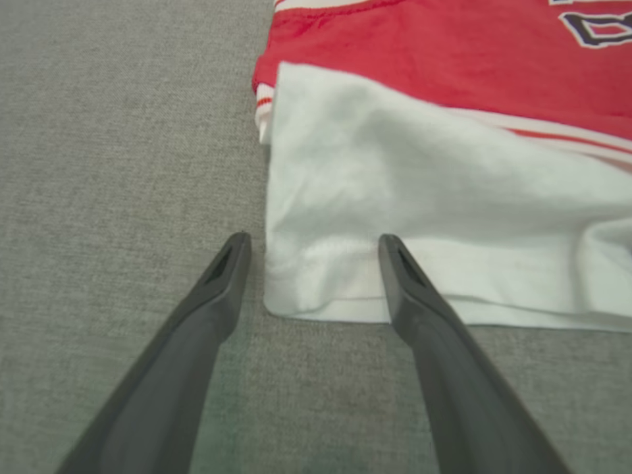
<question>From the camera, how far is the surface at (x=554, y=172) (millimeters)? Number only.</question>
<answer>94</answer>
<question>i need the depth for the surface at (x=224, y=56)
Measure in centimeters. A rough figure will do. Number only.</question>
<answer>15</answer>
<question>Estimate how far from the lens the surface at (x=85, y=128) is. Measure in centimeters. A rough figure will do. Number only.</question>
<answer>13</answer>
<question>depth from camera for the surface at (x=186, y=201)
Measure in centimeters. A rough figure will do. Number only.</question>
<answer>11</answer>
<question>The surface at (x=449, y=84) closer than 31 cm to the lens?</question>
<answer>yes</answer>
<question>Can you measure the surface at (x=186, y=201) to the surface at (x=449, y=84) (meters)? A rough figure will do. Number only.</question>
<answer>0.12</answer>
